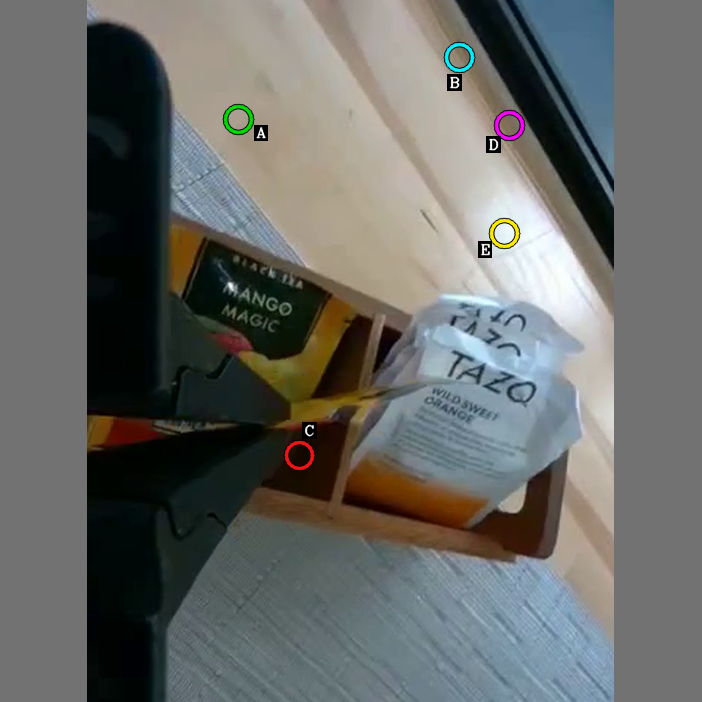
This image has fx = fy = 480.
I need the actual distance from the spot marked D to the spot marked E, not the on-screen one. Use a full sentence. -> Going straight from the spot marked D to the spot marked E covers 70 millimeters.
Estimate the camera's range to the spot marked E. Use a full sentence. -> The camera sees the spot marked E at a depth of 278 millimeters.
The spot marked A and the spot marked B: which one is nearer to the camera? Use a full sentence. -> Looking at the spot marked A and the spot marked B, the camera sits closer to the spot marked A.
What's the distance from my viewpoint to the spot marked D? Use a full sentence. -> The estimated depth of the spot marked D from the camera is 294 millimeters.
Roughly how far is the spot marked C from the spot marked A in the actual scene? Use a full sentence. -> Taking depth into account, the spot marked C and the spot marked A are 149 millimeters apart.
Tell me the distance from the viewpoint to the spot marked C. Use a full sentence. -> The photo places the spot marked C at a depth of 163 millimeters.
